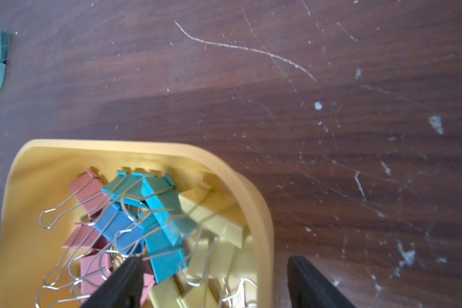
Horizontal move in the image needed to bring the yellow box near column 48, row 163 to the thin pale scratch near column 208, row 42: right.
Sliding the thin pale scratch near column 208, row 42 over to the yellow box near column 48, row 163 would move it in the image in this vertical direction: down.
